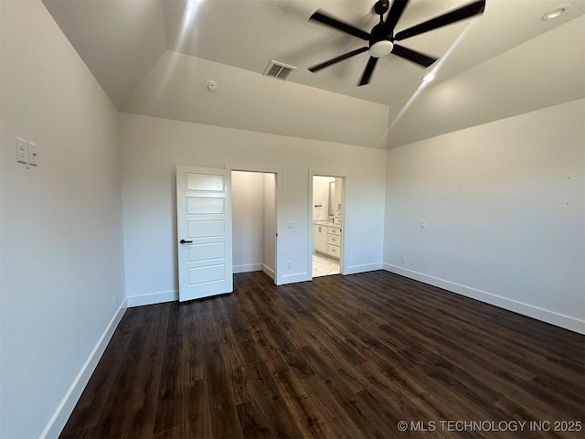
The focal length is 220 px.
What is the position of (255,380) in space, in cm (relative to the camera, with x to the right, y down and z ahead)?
(-32, 139, 192)

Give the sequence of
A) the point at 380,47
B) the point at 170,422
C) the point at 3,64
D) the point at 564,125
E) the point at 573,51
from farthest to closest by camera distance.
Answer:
the point at 564,125
the point at 573,51
the point at 380,47
the point at 170,422
the point at 3,64

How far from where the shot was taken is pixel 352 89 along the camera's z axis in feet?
11.3

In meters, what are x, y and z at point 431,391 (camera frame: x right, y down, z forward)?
(1.14, 1.41, 1.81)

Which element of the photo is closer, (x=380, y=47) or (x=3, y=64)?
(x=3, y=64)

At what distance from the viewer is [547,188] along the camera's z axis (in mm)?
2893

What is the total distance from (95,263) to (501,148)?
17.6ft

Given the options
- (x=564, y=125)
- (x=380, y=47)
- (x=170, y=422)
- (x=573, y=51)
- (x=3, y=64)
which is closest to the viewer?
(x=3, y=64)

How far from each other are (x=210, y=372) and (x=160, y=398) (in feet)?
1.31

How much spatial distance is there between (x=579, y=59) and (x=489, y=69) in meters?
0.74

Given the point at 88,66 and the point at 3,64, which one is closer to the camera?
the point at 3,64

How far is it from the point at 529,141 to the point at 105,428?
535 centimetres

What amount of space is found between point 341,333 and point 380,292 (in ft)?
5.22

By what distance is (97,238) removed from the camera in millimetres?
2234

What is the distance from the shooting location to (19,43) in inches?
46.1

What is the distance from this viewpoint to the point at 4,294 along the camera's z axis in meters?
1.05

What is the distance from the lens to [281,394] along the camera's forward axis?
1775mm

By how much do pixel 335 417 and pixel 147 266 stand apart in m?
3.16

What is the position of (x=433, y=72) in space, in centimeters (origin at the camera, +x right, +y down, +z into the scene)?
(192, -199, 301)

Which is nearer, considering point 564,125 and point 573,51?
point 573,51

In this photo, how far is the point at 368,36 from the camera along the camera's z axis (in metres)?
1.87

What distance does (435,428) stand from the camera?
4.96ft

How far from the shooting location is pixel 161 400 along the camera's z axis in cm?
172
